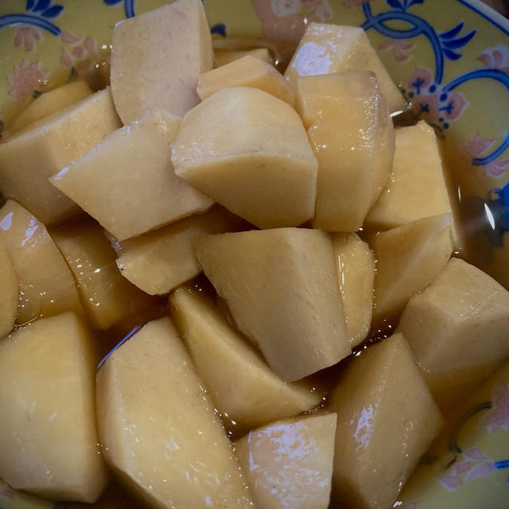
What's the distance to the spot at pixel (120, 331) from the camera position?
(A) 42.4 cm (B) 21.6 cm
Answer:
(B)
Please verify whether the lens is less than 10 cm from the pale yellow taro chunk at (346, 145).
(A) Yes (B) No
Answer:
(B)
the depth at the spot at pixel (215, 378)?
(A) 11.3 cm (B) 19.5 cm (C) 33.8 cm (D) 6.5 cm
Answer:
(B)
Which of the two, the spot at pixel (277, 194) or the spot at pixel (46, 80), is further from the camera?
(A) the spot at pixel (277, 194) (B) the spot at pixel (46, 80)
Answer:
(B)
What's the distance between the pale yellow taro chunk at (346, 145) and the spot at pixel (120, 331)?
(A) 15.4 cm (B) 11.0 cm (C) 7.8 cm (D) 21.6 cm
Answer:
(C)
